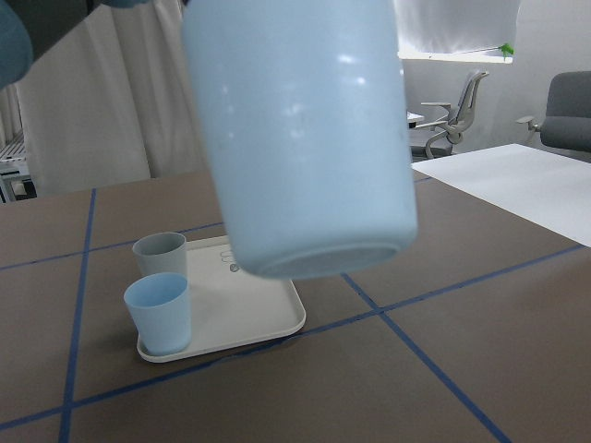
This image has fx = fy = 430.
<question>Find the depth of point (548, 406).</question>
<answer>0.433 m</answer>
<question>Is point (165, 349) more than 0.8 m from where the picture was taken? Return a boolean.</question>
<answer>False</answer>
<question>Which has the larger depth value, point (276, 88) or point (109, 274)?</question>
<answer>Point (109, 274)</answer>
